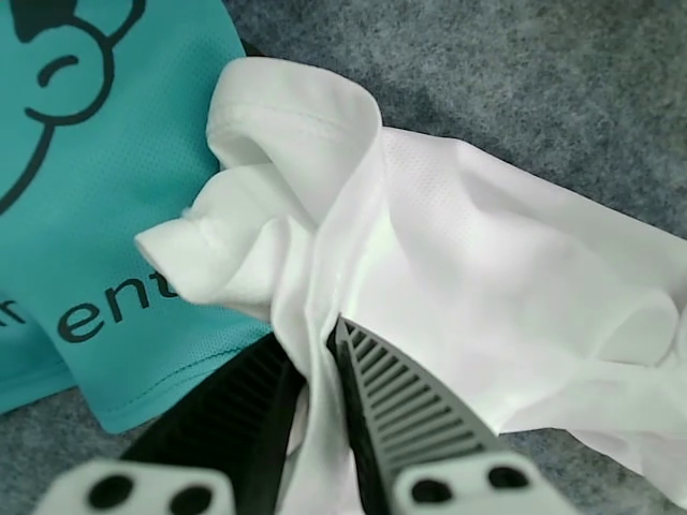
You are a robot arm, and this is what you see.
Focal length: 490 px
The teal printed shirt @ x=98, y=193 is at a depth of 5.0 inches.
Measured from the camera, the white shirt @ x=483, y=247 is 6.2 inches away.
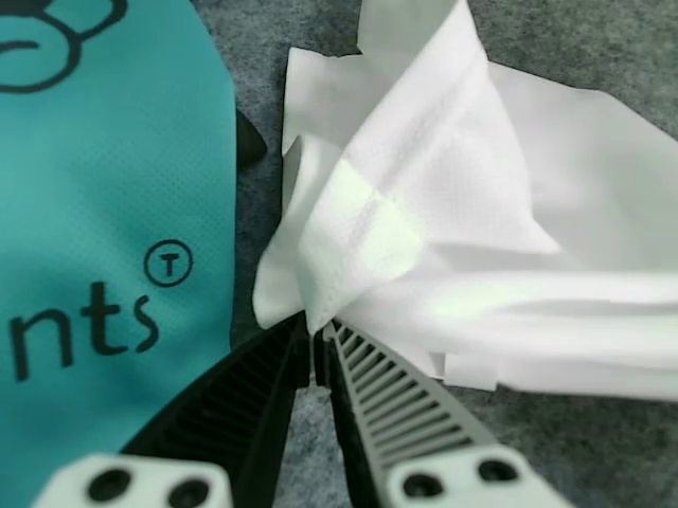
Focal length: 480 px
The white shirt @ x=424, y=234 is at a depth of 6.0 inches.
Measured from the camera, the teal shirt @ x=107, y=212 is 4.1 inches away.
